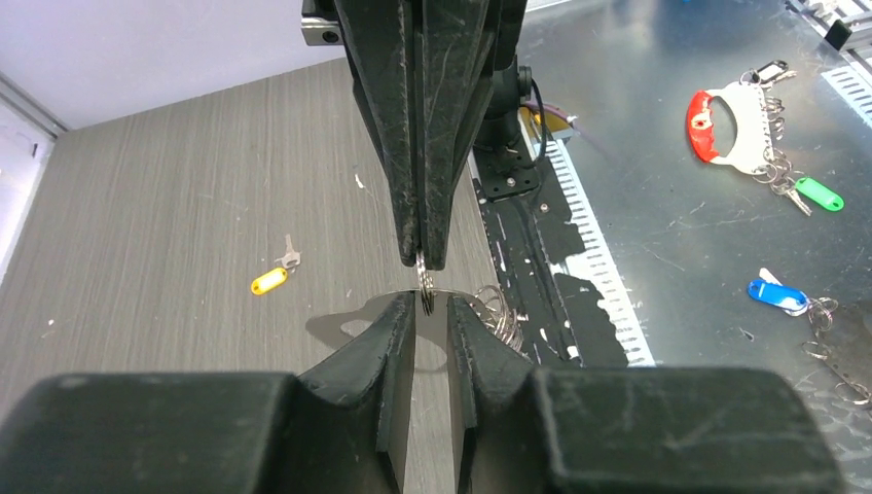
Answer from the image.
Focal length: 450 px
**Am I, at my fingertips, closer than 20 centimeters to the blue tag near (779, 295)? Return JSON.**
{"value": false}

